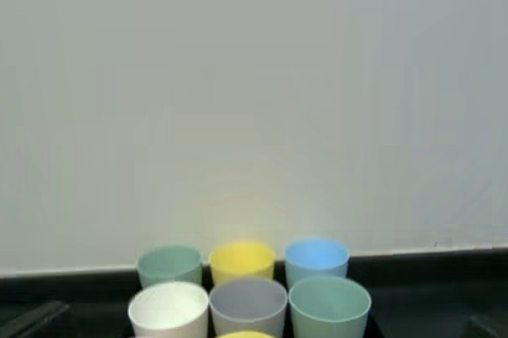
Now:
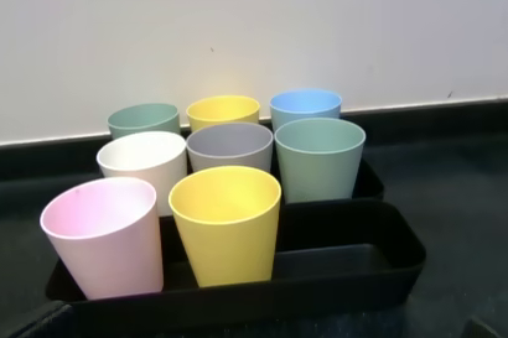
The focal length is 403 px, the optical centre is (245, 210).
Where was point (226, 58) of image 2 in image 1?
[244, 211]
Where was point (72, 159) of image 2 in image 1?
[99, 291]
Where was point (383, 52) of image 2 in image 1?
[384, 208]
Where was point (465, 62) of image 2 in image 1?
[459, 217]
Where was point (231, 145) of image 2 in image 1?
[248, 299]
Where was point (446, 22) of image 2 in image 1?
[439, 185]
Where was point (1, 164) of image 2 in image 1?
[34, 294]
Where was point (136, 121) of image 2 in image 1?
[163, 268]
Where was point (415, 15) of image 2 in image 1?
[411, 179]
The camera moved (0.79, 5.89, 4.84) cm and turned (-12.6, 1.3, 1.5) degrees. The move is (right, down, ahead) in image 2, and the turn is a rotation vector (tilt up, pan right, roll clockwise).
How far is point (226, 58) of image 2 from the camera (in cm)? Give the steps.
Same point in image 1: (244, 211)
Lens distortion: small
Without the rotation = (244, 211) rotated by (12.6, -1.3, -1.5) degrees = (234, 121)
Shift in y = 121 − 58 = 63 px
Pixels from centre = 121 − 210 = -89 px
Depth = (focal length × move down − pixels from centre × move ahead) ÷ shift = (403 × 5.89 − (-89) × 4.84) ÷ 63 = (2373.67 − (-430.76)) ÷ 63 = 2804.43 ÷ 63 = 44.5 cm
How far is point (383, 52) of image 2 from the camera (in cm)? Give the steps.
Same point in image 1: (384, 208)
Lens distortion: small
Without the rotation = (384, 208) rotated by (12.6, -1.3, -1.5) degrees = (376, 115)
Shift in y = 115 − 52 = 63 px
Pixels from centre = 115 − 210 = -95 px
Depth = (focal length × move down − pixels from centre × move ahead) ÷ shift = (403 × 5.89 − (-95) × 4.84) ÷ 63 = (2373.67 − (-459.8)) ÷ 63 = 2833.47 ÷ 63 = 45.0 cm
